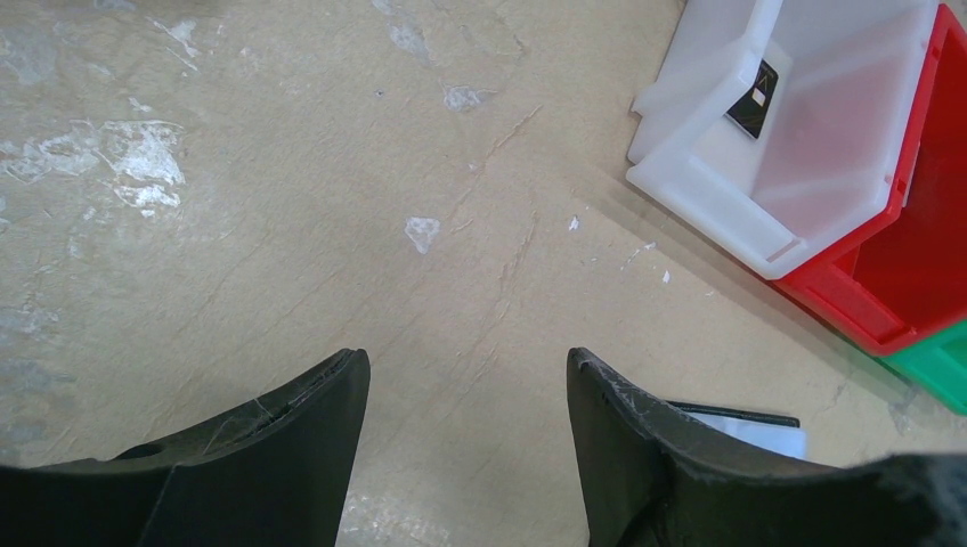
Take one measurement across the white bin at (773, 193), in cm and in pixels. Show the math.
Actual size ≈ 13.6 cm
Opposite edges: (649, 86), (898, 152)
Size in the image = √((898 − 649)² + (152 − 86)²) = 258 px
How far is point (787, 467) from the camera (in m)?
0.063
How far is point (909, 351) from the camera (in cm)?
32.4
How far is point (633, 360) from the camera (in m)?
0.279
